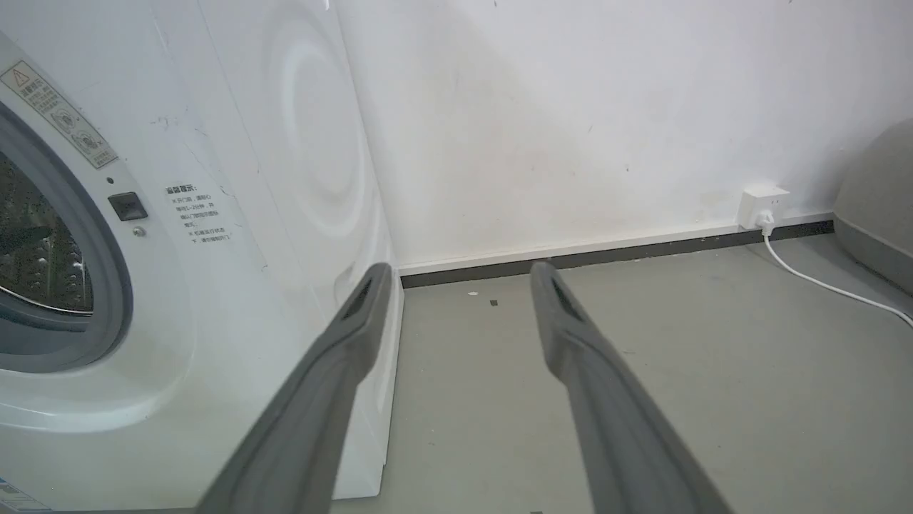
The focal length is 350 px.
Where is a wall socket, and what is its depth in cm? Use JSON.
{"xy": [762, 197], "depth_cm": 80.4}
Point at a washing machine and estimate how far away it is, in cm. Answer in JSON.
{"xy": [195, 236], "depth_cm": 26.2}
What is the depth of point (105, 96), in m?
0.210
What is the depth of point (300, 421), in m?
0.063
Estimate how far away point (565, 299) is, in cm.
9.6
